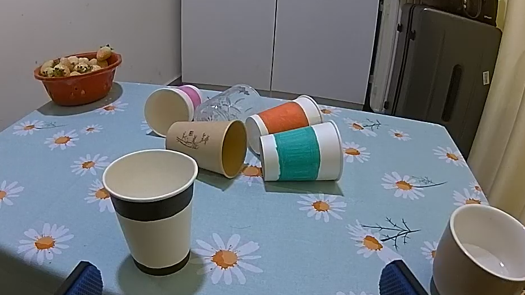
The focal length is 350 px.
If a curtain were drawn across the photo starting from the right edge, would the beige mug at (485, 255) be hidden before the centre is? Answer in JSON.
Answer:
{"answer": "yes"}
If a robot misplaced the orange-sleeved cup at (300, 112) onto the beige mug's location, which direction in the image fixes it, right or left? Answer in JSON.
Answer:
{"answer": "left"}
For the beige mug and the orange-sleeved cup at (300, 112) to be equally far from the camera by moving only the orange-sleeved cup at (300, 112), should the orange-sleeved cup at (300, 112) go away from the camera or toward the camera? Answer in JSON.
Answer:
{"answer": "toward the camera"}
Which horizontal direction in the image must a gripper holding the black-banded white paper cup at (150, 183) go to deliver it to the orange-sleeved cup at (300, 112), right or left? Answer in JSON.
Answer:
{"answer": "right"}
